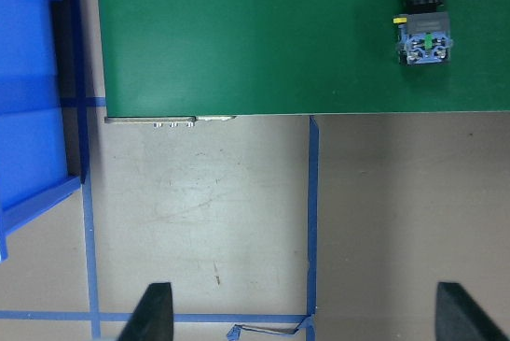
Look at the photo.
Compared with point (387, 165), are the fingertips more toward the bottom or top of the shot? bottom
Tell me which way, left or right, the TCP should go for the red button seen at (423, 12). right
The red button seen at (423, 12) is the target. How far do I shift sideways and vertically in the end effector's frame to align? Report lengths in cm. right: 10.4, then up: 13.3
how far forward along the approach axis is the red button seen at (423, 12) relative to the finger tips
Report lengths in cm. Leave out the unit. 19.9
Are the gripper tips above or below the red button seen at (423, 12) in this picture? below
